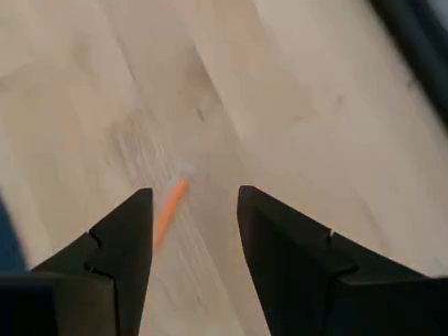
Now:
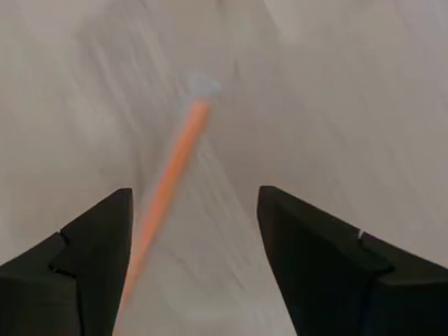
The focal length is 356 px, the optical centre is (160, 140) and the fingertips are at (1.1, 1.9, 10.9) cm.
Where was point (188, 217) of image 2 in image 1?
[171, 257]
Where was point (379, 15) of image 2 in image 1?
[306, 129]
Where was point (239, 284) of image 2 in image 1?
[204, 309]
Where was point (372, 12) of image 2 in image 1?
[301, 126]
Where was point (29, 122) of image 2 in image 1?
[75, 188]
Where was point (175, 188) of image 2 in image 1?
[163, 237]
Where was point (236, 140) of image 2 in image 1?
[205, 206]
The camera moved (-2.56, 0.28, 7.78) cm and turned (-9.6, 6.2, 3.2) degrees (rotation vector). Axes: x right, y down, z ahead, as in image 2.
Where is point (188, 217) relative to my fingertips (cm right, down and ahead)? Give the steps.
Match in image 1: (171, 257)
Lens distortion: small
Without the rotation = (171, 257) rotated by (9.6, -6.2, -3.2) degrees = (137, 194)
Parallax in x = 137 - 188 = -51 px
Pixels from centre = 137 - 160 = -23 px
Depth = (focal length * move right - pixels from centre * move ahead) / parallax = (356 * (-2.56) - (-23) * 7.78) / (-51) = (-911.36 - (-178.94)) / (-51) = -732.42 / (-51) = 14.4 cm
Right of the camera = (x - centre x) * depth / focal length = (188 - 160) * 14.4 / 356 = 1.1 cm
Down from the camera = (y - centre y) * depth / focal length = (217 - 140) * 14.4 / 356 = 3.1 cm
Offset = (right, down, depth) - fingertips = (1.1, 3.1, 14.4) - (1.1, 1.9, 10.9) = (0.0, 1.2, 3.5) cm
Between the fingers? no
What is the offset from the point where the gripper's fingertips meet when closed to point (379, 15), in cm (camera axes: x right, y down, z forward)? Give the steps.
Match in image 1: (306, 129)
Lens distortion: small
Without the rotation = (306, 129) rotated by (9.6, -6.2, -3.2) degrees = (263, 63)
Parallax in x = 263 - 379 = -116 px
Pixels from centre = 263 - 160 = 103 px
Depth = (focal length * move right - pixels from centre * move ahead) / parallax = (356 * (-2.56) - 103 * 7.78) / (-116) = (-911.36 - 801.34) / (-116) = -1712.7 / (-116) = 14.8 cm
Right of the camera: about 9.3 cm
Down from the camera: about -5.2 cm
Offset = (right, down, depth) - fingertips = (9.3, -5.2, 14.8) - (1.1, 1.9, 10.9) = (8.2, -7.1, 3.9) cm
Between the fingers? no
